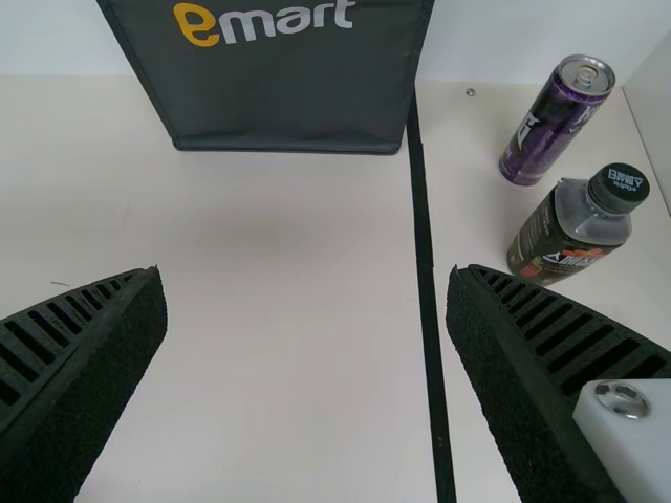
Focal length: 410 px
Please check if the purple can at 581,83's width goes beyond 24 mm.
Yes.
How much distance lies between the bottle at 581,222 and the purple can at 581,83, point to point in millimetres?
145 mm.
i need the depth for the bag at 312,75
[millimetres]
418 mm.
